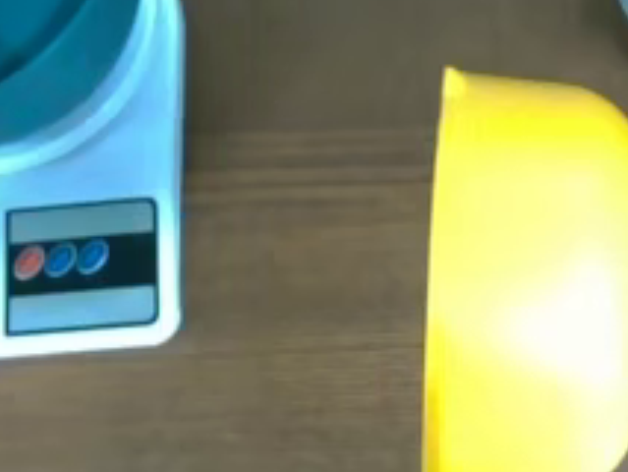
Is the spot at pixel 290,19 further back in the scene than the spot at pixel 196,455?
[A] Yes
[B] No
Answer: A
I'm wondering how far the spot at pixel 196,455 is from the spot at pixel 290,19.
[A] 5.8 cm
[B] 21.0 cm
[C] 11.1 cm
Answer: B
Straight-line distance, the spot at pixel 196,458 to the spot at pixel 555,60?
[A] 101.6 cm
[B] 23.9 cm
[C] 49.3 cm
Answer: B
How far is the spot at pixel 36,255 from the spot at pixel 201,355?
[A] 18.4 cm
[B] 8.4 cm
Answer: B
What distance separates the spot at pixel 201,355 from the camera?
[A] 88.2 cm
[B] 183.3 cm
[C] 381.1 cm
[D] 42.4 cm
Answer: D
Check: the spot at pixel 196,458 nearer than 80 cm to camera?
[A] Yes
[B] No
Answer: A
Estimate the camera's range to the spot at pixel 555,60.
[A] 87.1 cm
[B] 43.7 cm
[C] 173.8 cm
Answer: B
